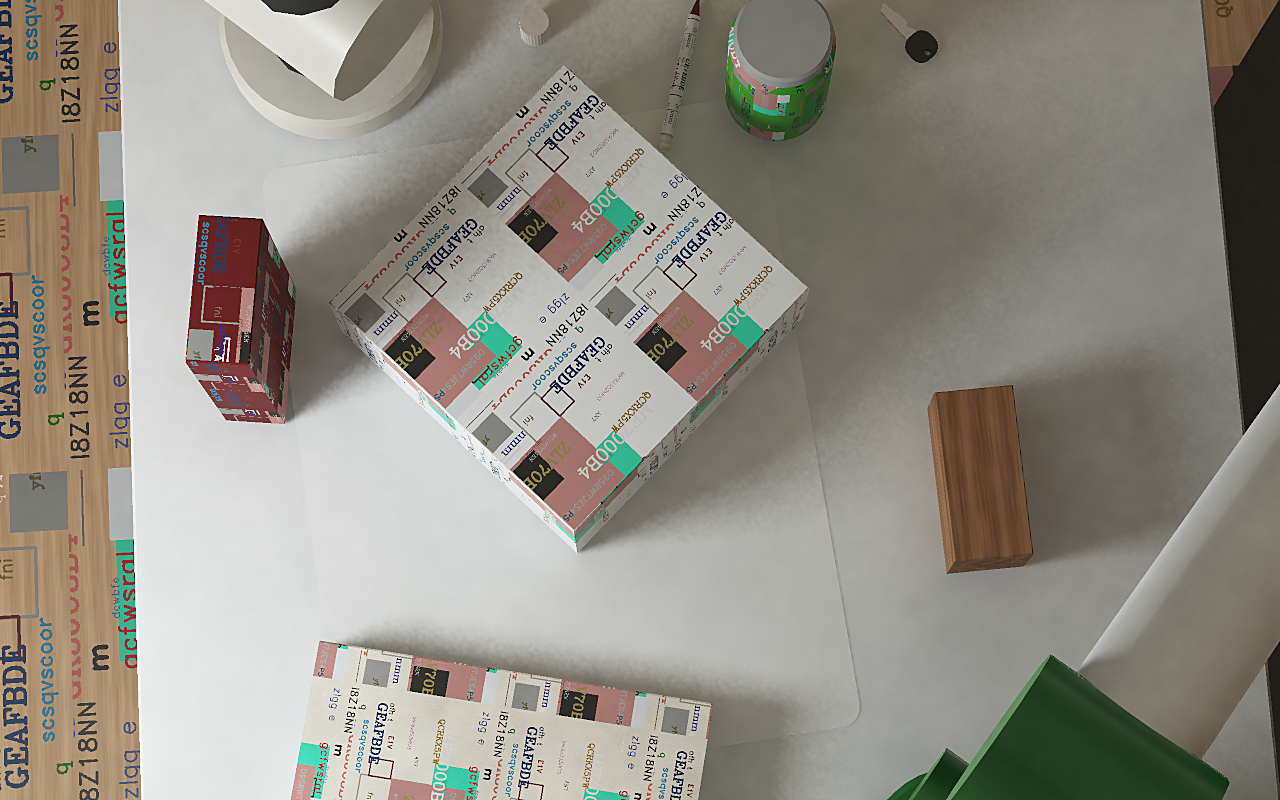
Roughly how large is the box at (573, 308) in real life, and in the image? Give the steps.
Physical size ≈ 21.2 cm
Endpoints: (445, 185), (697, 427)
Size in the image = √((697 − 445)² + (427 − 185)²) = 349 px
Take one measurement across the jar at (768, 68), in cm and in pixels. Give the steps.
Physical size ≈ 6.3 cm
Endpoints: (727, 65), (831, 73)
Size in the image = √((831 − 727)² + (73 − 65)²) = 104 px
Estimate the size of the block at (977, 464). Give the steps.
Physical size ≈ 11.0 cm
Endpoints: (969, 389), (990, 569)
Size in the image = √((990 − 969)² + (569 − 389)²) = 181 px
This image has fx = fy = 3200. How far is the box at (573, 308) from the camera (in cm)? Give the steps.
Distance from the camera = focal length × physical size / size in the image = 3200 × 21.2 / 349 = 194.4 cm
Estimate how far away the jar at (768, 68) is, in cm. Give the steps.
Distance from the camera = focal length × physical size / size in the image = 3200 × 6.3 / 104 = 193.8 cm
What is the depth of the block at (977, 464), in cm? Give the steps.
Distance from the camera = focal length × physical size / size in the image = 3200 × 11.0 / 181 = 194.5 cm
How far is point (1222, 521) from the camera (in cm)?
139.9
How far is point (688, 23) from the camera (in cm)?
204.3
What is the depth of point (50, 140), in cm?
281.0
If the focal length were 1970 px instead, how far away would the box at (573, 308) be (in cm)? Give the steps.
Distance from the camera = focal length × physical size / size in the image = 1970 × 21.2 / 349 = 119.7 cm
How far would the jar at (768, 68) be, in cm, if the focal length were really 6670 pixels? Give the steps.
Distance from the camera = focal length × physical size / size in the image = 6670 × 6.3 / 104 = 404.0 cm
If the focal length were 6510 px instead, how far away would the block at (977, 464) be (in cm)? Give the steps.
Distance from the camera = focal length × physical size / size in the image = 6510 × 11.0 / 181 = 395.6 cm
